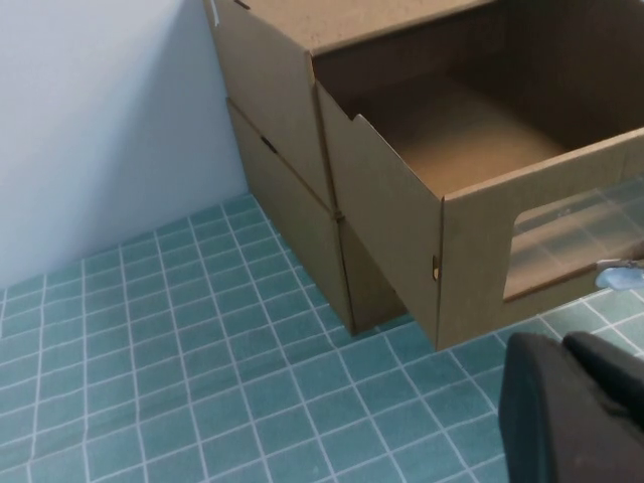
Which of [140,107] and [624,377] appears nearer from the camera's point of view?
[624,377]

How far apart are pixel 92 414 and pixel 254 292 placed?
7.77 inches

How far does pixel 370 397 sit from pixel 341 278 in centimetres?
10.6

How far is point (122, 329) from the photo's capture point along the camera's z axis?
659 millimetres

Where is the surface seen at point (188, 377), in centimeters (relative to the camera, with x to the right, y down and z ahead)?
(-13.0, 12.5, 58.3)

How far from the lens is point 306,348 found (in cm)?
58.4

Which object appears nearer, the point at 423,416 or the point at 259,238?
the point at 423,416

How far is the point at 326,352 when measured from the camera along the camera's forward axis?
0.576 metres

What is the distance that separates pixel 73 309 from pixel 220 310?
0.598 feet

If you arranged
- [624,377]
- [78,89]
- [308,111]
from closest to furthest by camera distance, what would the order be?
[624,377] < [308,111] < [78,89]

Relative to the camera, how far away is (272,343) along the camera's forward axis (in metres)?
0.599

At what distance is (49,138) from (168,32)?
0.169 meters

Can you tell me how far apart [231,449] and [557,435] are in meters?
0.469

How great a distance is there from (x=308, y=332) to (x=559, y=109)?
31.5cm

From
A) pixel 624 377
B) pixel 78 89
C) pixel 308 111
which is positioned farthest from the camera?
pixel 78 89

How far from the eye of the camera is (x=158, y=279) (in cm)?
71.7

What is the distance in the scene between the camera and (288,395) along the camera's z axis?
0.544 metres

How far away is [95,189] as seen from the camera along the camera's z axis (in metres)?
0.705

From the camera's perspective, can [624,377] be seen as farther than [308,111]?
No

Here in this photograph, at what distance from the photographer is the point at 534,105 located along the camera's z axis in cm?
58.1

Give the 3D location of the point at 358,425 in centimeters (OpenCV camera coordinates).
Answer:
(2.7, 14.8, 50.6)

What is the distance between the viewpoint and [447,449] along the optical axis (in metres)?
0.471

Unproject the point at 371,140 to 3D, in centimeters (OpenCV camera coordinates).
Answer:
(2.9, -6.6, 38.0)
